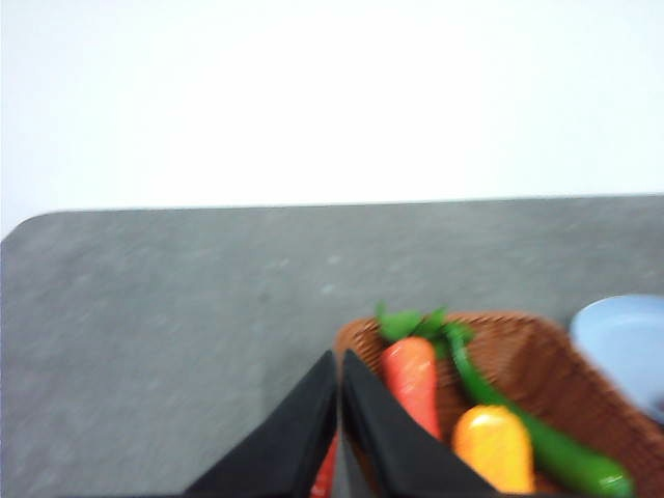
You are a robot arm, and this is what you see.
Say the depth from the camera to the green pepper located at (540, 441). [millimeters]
331
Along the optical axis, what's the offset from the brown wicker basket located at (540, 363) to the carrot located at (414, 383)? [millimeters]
-59
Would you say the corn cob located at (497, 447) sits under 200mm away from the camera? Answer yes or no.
no
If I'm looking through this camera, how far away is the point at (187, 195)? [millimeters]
764
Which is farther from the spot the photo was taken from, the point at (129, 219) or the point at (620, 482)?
point at (129, 219)
